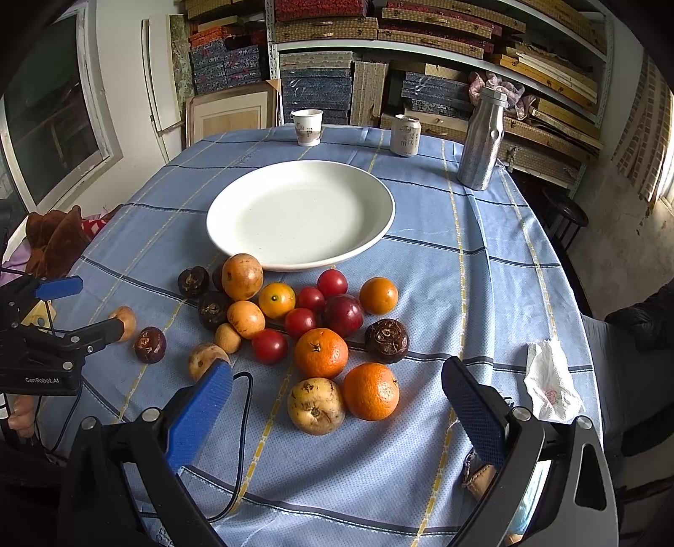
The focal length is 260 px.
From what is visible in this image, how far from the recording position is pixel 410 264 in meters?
0.307

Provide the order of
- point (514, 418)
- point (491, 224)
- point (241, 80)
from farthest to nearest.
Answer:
point (241, 80) > point (491, 224) > point (514, 418)

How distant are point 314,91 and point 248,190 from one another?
1176 mm

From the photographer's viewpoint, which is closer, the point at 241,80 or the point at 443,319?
the point at 443,319

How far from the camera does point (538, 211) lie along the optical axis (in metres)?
1.321

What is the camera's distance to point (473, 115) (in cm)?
35.4

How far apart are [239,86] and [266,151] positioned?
3.460 feet

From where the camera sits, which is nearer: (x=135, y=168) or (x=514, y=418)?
(x=514, y=418)

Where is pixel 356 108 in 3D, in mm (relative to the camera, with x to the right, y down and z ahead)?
(97, -976, 1171)

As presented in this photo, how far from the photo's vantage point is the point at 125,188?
3.263ft

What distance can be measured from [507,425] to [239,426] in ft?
0.672

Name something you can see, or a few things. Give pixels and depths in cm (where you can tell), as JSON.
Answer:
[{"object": "crumpled tissue", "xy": [550, 383], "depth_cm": 19.3}, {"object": "black cable", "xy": [244, 420]}, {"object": "paper cup", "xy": [307, 126], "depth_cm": 50.6}, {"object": "white plate", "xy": [236, 227], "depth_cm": 33.4}, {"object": "yellowish fruit", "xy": [316, 406], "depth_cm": 17.1}, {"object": "metal bottle", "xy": [480, 139], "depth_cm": 36.8}]

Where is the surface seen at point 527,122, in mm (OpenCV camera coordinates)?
(953, -833, 848)

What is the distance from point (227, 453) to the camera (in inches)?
6.77

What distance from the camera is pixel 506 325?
0.252 meters

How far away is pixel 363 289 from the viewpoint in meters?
0.251

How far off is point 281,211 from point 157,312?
221 mm

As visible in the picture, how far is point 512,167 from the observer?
1.071 meters
